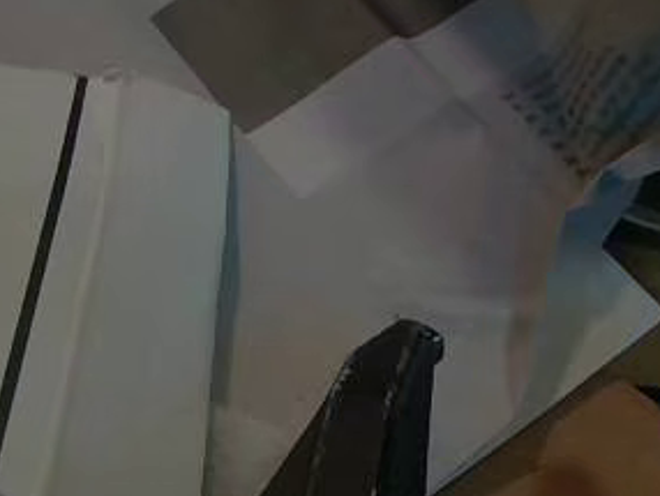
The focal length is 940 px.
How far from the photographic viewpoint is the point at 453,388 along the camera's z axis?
141 mm

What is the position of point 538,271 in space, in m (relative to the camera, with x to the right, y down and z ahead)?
(0.035, 0.004, 0.152)

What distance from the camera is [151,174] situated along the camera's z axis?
0.513 ft

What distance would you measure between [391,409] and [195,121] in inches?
3.73

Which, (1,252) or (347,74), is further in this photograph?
(347,74)

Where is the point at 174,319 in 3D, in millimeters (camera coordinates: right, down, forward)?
(-22, 10, 142)

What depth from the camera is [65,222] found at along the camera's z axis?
14.1 cm

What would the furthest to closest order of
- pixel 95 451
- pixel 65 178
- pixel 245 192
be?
pixel 245 192 > pixel 65 178 > pixel 95 451

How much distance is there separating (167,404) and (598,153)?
84mm

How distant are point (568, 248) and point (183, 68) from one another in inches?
3.18

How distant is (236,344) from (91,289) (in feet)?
0.079

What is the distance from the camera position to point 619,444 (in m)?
0.140

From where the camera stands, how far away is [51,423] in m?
0.123

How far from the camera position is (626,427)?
0.141 m

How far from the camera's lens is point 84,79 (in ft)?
0.535

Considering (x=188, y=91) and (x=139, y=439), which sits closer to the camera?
(x=139, y=439)

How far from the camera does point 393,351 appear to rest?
0.101 meters

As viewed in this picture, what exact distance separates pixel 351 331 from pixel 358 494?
2.77 inches

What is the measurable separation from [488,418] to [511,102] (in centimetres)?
6.6

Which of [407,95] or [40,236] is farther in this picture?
[407,95]

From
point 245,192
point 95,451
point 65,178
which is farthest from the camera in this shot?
point 245,192

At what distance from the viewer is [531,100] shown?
174 millimetres

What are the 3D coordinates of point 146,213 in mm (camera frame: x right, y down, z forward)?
(-28, -5, 151)
